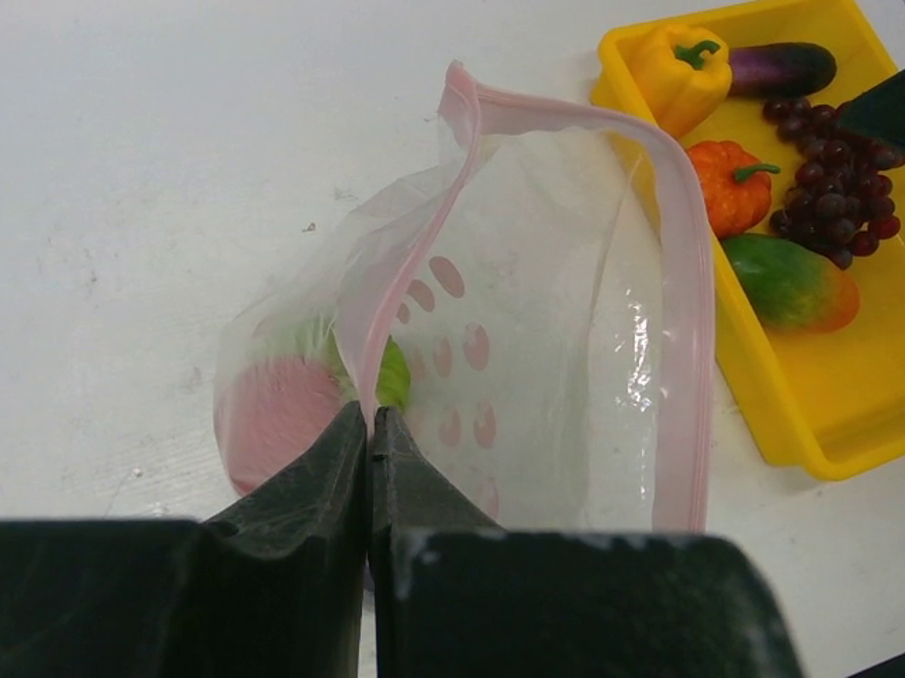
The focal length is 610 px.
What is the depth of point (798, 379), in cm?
48.2
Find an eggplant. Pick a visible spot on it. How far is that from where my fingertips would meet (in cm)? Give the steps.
Where the fingertips would meet: pixel (374, 416), depth ≈ 14.9 cm
Eggplant: pixel (784, 69), depth ≈ 52.2 cm
Forward = object depth - fingertip depth = 52.2 - 14.9 = 37.3 cm
Right of the fingertips ≈ 34.0 cm
Down from the fingertips ≈ -25.6 cm
Straight-line distance = sqrt(forward^2 + right^2 + down^2) = sqrt(37.3^2 + 34.0^2 + (-25.6)^2) = 56.6 cm
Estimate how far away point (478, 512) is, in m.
0.080
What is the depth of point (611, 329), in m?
0.325
